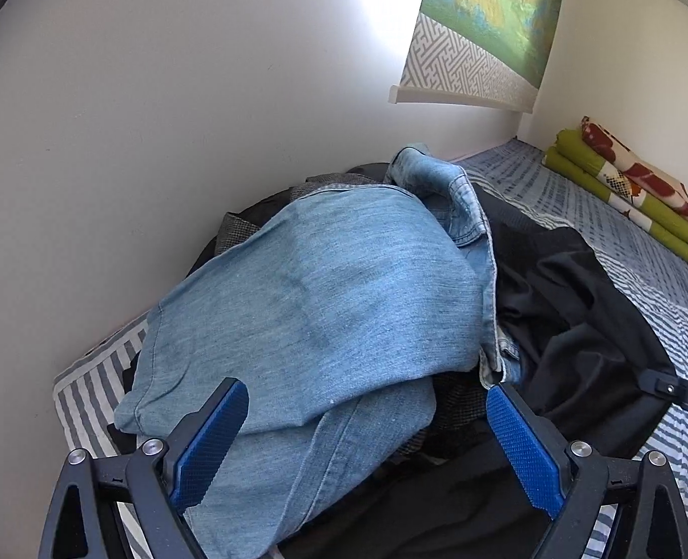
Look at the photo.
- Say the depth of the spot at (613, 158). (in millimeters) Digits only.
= 981
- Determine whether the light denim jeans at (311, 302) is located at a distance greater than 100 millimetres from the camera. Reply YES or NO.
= YES
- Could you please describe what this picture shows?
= A gripper with two fingers is reaching towards a pile of clothes on a bed with striped covers, beside a pale wall.
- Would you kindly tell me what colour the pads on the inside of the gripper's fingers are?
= Bright blue
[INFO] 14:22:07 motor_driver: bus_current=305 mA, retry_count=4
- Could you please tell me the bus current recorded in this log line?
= 305 mA
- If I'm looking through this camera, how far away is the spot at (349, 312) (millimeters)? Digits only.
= 196
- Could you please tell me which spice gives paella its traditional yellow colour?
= Saffron
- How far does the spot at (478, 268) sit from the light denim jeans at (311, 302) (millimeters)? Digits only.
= 151
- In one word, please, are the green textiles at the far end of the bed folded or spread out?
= Folded
